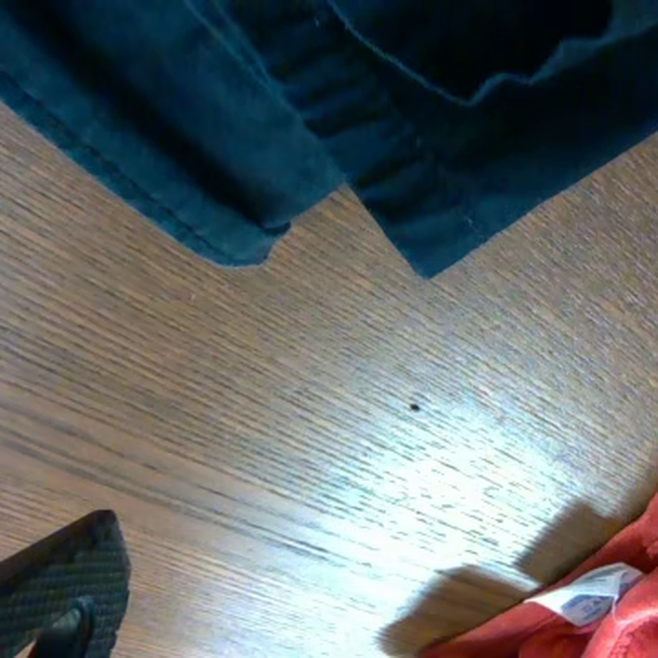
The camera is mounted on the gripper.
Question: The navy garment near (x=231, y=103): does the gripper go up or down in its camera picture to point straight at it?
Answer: up

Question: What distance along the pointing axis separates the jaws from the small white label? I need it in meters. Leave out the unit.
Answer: 0.071

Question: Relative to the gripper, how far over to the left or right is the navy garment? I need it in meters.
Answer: left 0.027

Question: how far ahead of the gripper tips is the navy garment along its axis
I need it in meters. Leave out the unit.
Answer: 0.025

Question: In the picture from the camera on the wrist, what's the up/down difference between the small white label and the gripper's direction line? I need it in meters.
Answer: down 0.102

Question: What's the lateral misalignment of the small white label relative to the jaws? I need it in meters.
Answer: right 0.057

